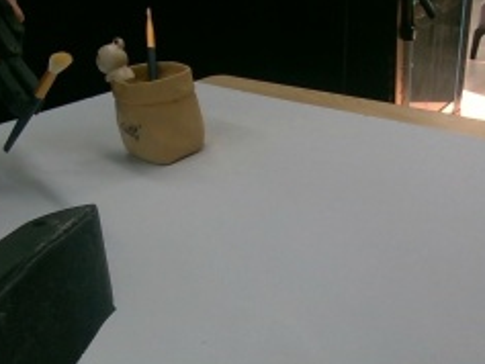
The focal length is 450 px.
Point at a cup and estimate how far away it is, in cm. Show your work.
Pixel: (158, 115)
Edge pixels: (117, 122), (197, 103)
Apparent size = √((197 - 117)² + (122 - 103)²) = 82 px
Actual size ≈ 7.5 cm
Depth = focal length · actual size / apparent size = 450 · 7.5 / 82 = 41.2 cm
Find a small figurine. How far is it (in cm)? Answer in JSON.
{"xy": [111, 60], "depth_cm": 38.7}
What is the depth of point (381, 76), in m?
1.569
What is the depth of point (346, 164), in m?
0.376
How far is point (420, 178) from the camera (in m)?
0.342
